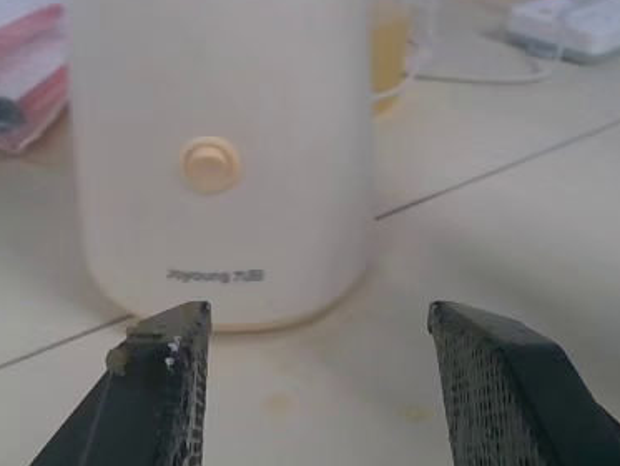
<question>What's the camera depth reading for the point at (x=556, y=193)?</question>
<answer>About 377 millimeters.</answer>
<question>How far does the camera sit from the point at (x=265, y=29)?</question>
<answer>About 236 millimeters.</answer>
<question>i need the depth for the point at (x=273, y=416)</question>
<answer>About 232 millimeters.</answer>
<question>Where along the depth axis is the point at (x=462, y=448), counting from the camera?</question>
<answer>About 91 millimeters.</answer>
